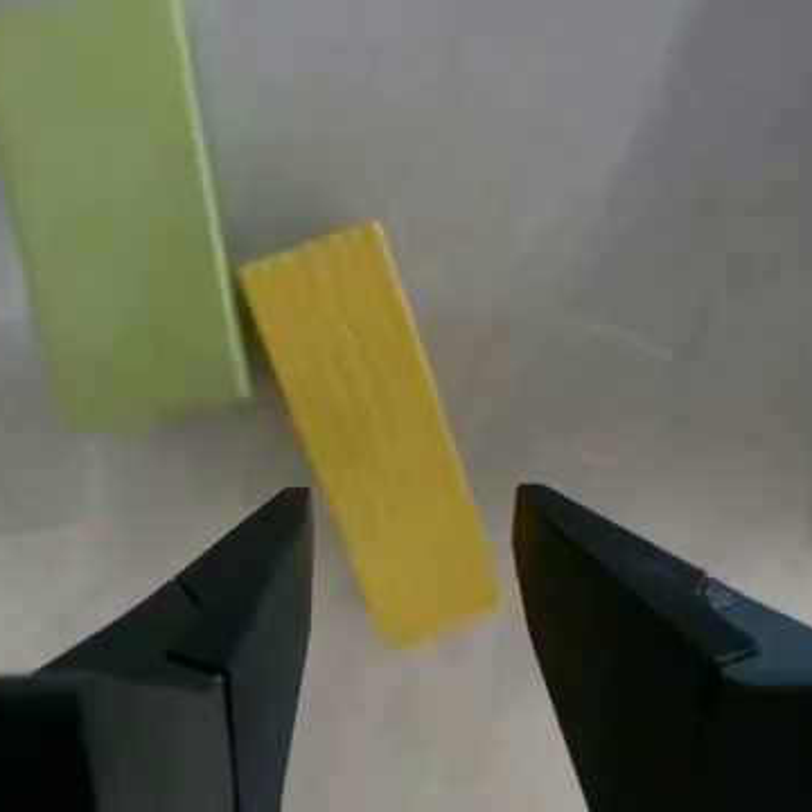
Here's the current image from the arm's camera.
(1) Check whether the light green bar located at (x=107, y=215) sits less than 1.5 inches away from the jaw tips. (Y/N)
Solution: N
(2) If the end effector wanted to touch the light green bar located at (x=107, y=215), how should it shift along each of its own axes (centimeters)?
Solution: left 4.7, up 4.4, forward 1.3
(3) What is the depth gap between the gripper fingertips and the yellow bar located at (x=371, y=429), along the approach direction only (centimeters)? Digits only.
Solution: 0.8
